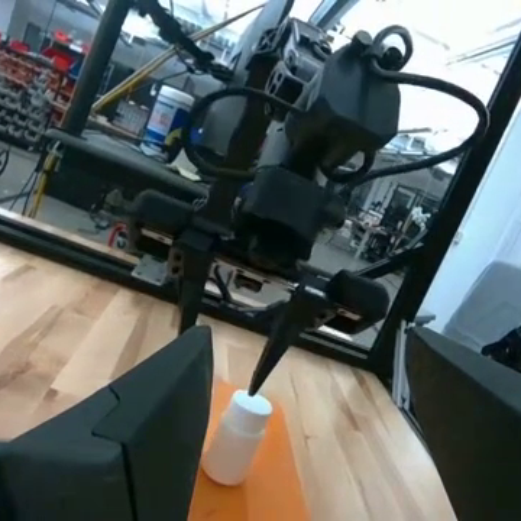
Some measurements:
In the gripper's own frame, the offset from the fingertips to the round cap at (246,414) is 3.0 centimeters left, 19.5 centimeters down and 22.8 centimeters forward.
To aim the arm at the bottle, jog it 4.6 centimeters left and 23.1 centimeters down.
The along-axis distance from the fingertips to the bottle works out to 21.7 centimeters.
